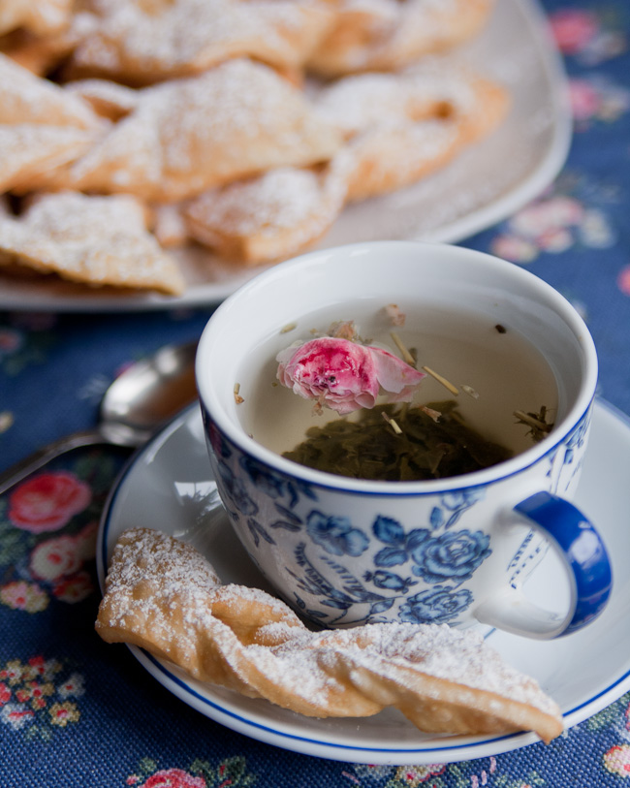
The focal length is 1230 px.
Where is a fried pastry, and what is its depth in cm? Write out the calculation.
Position in the image: (301, 656)
Endpoints: (108, 590), (561, 722)
Size in the image = √((561 - 108)² + (722 - 590)²) = 472 px
Real size ≈ 10.6 cm
Distance from the camera = focal length · real size / size in the image = 1230 · 10.6 / 472 = 27.6 cm
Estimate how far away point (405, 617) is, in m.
0.290
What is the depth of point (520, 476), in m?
0.264
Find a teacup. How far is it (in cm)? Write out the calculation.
Position in the image: (425, 518)
Endpoints: (248, 282), (568, 631)
Size in the image = √((568 - 248)² + (631 - 282)²) = 473 px
Real size ≈ 10.9 cm
Distance from the camera = focal length · real size / size in the image = 1230 · 10.9 / 473 = 28.3 cm
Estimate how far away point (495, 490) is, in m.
0.263
